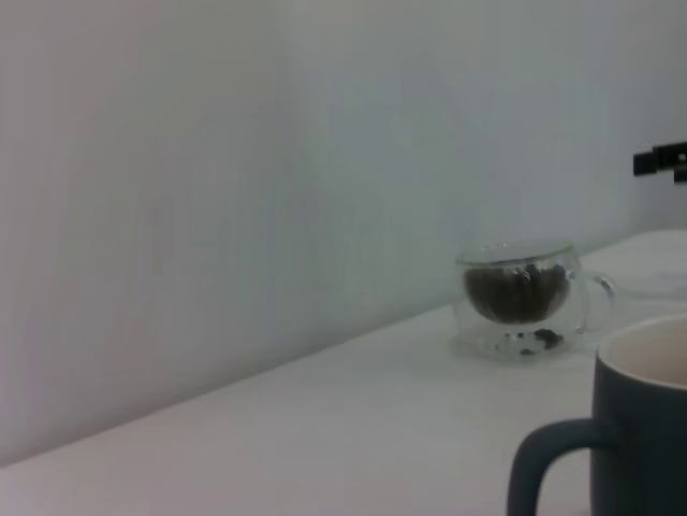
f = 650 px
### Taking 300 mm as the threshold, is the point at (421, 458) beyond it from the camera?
yes

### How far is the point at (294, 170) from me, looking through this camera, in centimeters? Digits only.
56.5

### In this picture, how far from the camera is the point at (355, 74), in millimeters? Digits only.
590

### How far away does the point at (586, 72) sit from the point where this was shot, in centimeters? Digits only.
77.9

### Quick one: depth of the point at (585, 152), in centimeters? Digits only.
79.4

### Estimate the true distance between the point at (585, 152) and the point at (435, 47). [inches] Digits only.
10.5

